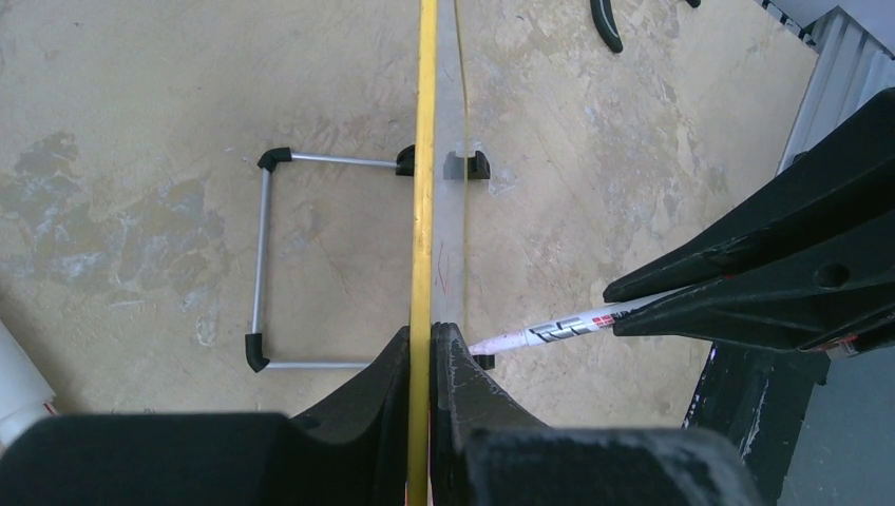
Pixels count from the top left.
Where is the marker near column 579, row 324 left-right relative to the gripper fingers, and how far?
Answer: Right 0.065m
